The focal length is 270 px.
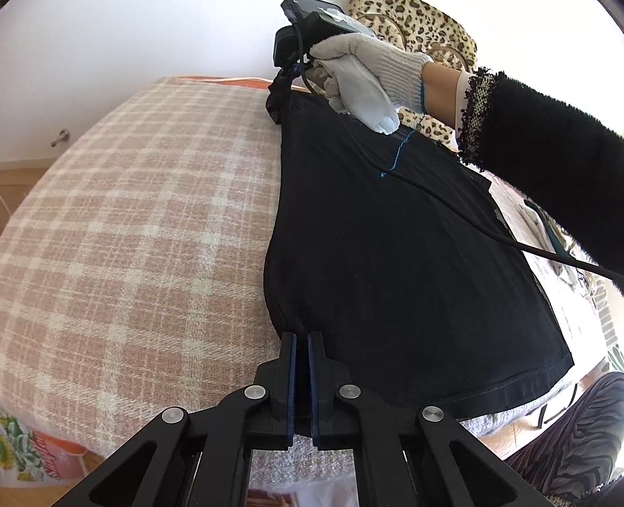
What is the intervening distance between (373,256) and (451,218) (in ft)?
0.541

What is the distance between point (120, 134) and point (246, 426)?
0.334m

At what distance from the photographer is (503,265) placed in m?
0.282

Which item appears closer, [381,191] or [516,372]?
[516,372]

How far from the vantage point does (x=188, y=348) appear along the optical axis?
0.125 metres

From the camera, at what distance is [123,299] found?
0.420 ft

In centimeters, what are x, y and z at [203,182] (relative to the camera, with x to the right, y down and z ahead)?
(-9.4, -6.3, 21.2)

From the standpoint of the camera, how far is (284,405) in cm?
6.8

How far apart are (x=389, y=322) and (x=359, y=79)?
0.722 ft

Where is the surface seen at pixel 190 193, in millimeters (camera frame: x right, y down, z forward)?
(-99, -51, 199)

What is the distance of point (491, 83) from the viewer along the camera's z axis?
0.138 metres

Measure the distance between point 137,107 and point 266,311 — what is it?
0.371m

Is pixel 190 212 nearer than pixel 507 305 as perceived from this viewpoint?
Yes

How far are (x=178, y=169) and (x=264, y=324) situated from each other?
0.167m

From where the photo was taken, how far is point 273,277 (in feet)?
0.532

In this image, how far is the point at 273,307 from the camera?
150 millimetres

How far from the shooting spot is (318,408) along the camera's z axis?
2.66 inches

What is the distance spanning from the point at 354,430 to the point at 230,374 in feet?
0.278

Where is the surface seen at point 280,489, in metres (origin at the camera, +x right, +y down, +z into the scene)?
(-0.015, 0.118, 0.093)

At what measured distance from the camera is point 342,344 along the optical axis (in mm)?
148

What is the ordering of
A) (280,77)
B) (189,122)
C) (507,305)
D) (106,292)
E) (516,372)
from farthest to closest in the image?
(280,77)
(189,122)
(507,305)
(516,372)
(106,292)

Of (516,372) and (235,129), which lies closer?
(516,372)

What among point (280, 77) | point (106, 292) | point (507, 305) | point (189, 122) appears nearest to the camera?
point (106, 292)
